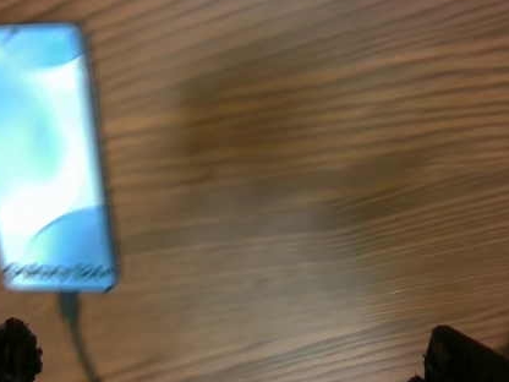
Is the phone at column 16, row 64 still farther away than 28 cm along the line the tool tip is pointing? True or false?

false

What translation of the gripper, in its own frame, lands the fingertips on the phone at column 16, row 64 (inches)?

4.6 left, 1.9 up, 5.8 forward

